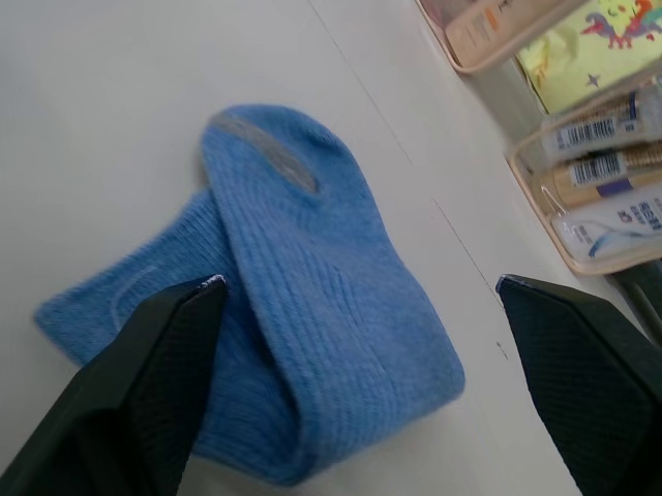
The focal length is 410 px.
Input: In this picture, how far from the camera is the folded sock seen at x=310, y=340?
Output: 8.5 cm
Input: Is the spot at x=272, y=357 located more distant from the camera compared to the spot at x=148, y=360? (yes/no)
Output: yes
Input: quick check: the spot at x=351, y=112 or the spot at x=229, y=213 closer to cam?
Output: the spot at x=229, y=213
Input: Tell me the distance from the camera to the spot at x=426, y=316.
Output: 13.7 cm
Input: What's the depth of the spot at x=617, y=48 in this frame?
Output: 39.3 cm
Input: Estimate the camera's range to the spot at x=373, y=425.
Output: 8.3 cm
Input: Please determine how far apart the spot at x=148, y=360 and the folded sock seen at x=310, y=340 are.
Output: 3.3 cm
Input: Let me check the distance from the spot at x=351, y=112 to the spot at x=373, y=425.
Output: 14.8 cm
